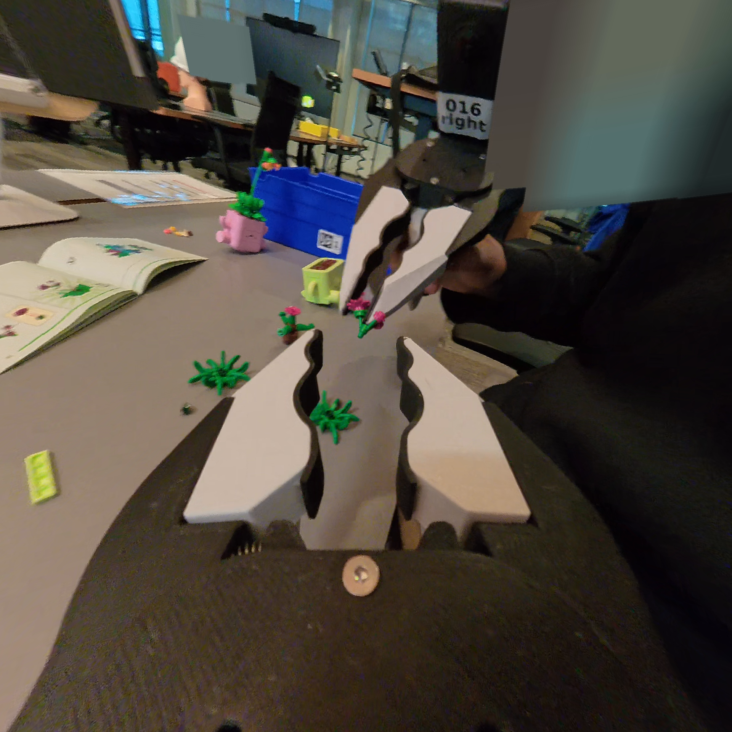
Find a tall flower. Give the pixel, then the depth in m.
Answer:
(248, 206), 0.431 m

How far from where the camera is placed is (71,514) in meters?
0.15

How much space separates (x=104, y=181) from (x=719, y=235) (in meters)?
0.84

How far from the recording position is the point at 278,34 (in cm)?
467.3

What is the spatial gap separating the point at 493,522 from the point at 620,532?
0.14 meters

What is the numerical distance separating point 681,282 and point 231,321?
1.162ft

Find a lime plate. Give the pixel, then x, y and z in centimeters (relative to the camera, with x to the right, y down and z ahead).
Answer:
(42, 477), at (-17.1, 5.9, 16.3)

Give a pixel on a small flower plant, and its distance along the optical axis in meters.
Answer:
(292, 322), 0.299 meters

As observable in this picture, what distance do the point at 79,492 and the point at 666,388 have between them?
1.044 feet

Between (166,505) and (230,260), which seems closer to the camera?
(166,505)

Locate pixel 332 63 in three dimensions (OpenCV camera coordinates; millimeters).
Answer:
(-516, -4679, 4750)

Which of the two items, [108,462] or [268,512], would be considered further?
[108,462]

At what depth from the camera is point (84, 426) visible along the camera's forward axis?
0.635 ft

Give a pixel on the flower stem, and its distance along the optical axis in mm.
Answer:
(362,331), 183 mm

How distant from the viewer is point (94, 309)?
0.882ft

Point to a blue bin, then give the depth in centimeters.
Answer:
[309,210], 48.4 centimeters

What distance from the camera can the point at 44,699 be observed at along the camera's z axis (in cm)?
4.1

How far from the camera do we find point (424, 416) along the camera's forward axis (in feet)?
0.29

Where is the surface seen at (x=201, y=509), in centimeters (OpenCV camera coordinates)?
(-3.4, 3.0, 6.4)

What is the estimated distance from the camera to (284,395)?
0.10 m

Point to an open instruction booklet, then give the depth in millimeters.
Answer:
(79, 285), 282 millimeters

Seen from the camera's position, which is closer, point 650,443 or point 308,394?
point 308,394

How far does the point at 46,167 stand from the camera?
257.3 cm
